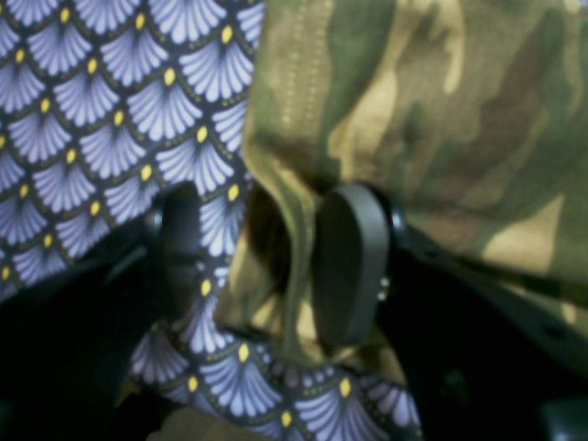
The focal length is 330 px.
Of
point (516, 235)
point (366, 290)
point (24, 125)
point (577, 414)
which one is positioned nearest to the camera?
point (577, 414)

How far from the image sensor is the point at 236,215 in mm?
132

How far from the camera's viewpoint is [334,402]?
0.415 feet

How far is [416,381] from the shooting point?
0.081m

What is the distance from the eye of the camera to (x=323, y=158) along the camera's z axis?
0.369 feet

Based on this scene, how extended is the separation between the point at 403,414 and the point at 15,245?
0.595ft

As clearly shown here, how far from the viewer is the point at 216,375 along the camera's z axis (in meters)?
0.133

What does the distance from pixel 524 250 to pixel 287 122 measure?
8.5 centimetres

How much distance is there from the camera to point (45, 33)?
0.142 meters

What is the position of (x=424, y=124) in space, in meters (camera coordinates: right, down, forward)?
(0.043, -0.031, 0.114)

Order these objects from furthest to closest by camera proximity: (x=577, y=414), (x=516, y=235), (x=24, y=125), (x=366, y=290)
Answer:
1. (x=24, y=125)
2. (x=516, y=235)
3. (x=366, y=290)
4. (x=577, y=414)

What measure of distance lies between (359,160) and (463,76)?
41 millimetres

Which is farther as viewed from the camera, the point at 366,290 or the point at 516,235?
the point at 516,235

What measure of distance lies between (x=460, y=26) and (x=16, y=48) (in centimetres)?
18.7

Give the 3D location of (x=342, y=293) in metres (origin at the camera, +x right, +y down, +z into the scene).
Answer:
(0.013, 0.019, 0.089)

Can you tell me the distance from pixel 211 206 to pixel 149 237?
5.4 cm

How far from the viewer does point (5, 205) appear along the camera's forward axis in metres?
0.146

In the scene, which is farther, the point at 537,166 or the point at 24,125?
the point at 24,125

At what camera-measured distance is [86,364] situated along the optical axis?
0.065m

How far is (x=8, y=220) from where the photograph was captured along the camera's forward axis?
14.6 centimetres

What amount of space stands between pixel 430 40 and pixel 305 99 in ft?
0.148

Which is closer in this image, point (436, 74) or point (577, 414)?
point (577, 414)

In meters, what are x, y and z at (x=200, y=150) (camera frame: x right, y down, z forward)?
(-0.039, -0.029, 0.134)
